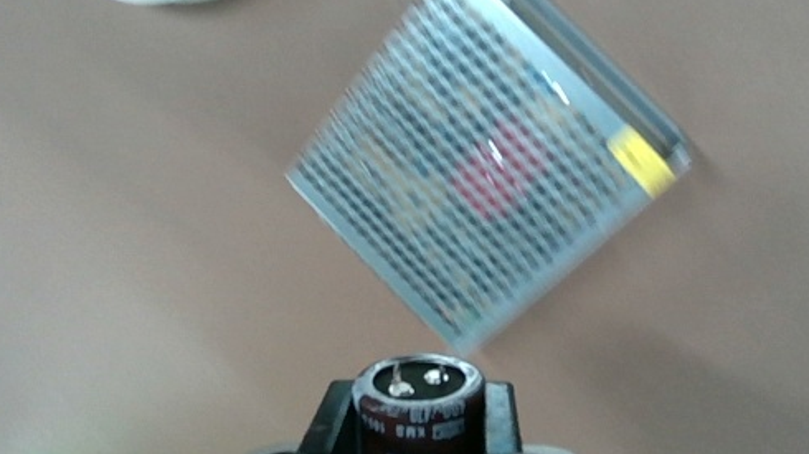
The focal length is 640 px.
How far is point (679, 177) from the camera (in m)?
0.242
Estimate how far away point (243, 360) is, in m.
0.343
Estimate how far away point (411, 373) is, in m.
0.149
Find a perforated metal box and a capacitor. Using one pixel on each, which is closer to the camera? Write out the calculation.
Perforated metal box: at (489, 149), depth ≈ 22.4 cm
Capacitor: at (418, 401), depth ≈ 13.4 cm
Compare the depths: 13.4 < 22.4
Answer: capacitor
